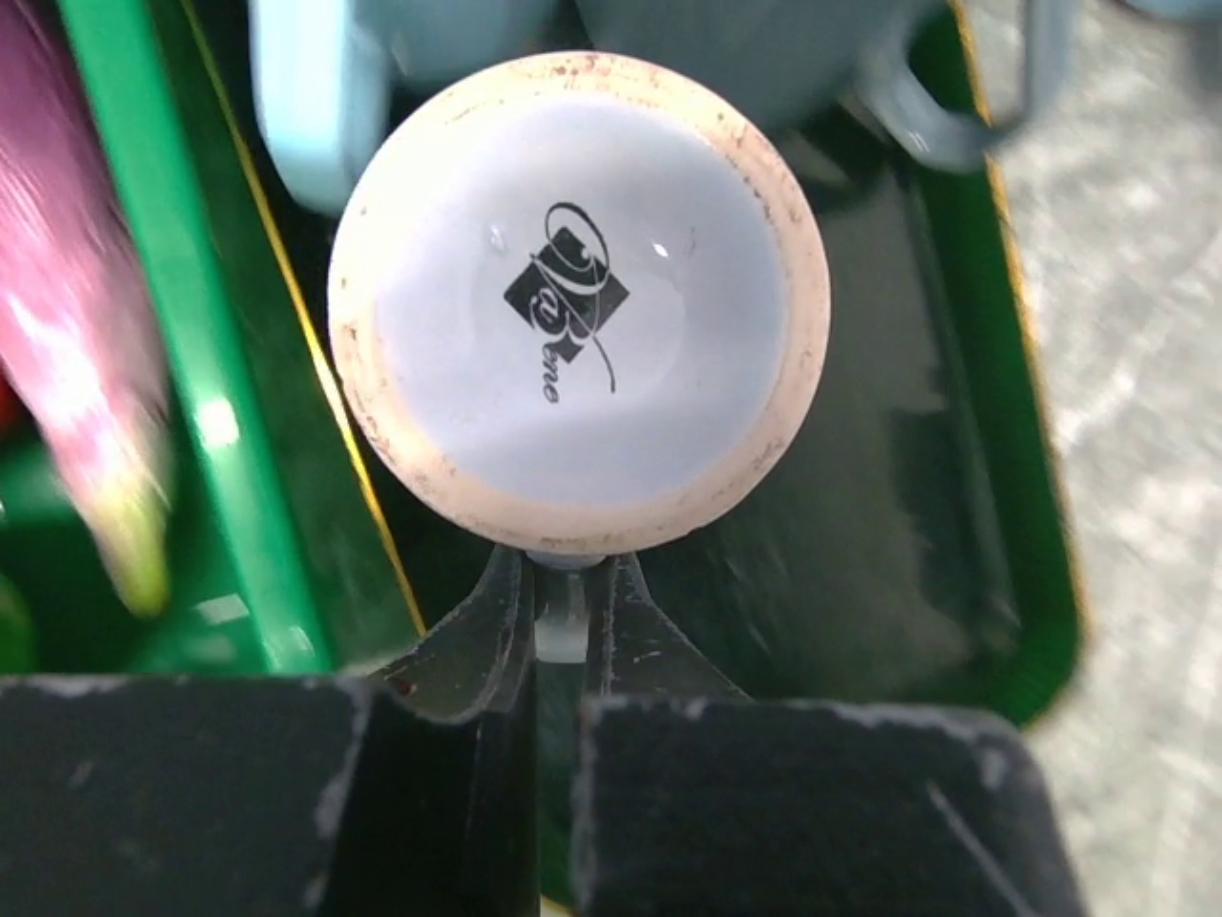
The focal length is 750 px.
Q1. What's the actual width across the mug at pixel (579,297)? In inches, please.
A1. 2.6 in

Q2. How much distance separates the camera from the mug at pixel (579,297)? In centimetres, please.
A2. 10.2 cm

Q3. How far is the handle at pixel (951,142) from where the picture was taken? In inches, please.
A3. 7.3 in

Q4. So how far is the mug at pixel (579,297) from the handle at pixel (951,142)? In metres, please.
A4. 0.135 m

